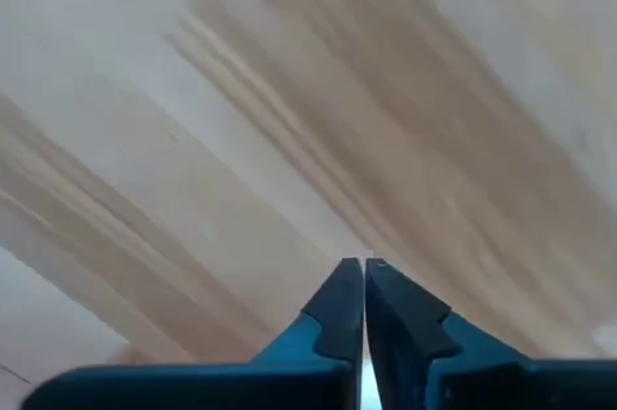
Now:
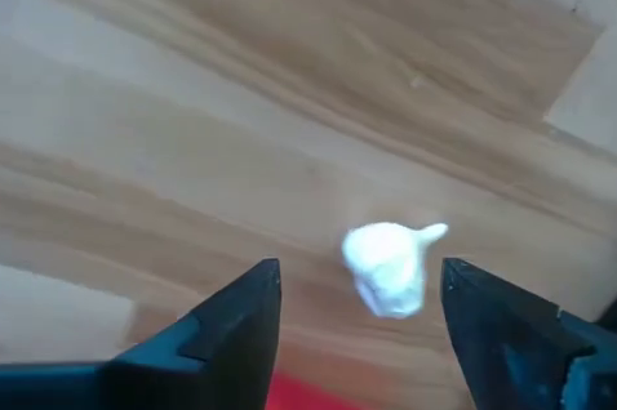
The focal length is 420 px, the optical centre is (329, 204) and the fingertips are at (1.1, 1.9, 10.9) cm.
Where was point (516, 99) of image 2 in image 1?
[572, 306]
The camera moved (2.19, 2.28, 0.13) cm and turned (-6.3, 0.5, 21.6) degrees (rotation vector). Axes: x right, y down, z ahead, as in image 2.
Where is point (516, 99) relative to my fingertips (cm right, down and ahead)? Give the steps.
Match in image 1: (572, 306)
Lens distortion: small
With the camera's turn undone = (572, 306) rotated by (6.3, -0.5, -21.6) degrees = (577, 165)
Shift in y = 165 − 99 = 66 px
Pixels from centre = 165 − 204 = -39 px
Depth = (focal length × move down − pixels from centre × move ahead) / shift = (420 × 2.28 − (-39) × 0.13) / 66 = (957.6 − (-5.07)) / 66 = 962.67 / 66 = 14.6 cm
Right of the camera = (x − centre x) × depth / focal length = (516 − 329) × 14.6 / 420 = 6.5 cm
Down from the camera = (y − centre y) × depth / focal length = (99 − 204) × 14.6 / 420 = -3.6 cm
Offset = (right, down, depth) − fingertips = (6.5, -3.6, 14.6) − (1.1, 1.9, 10.9) = (5.4, -5.5, 3.7) cm
Between the fingers? no
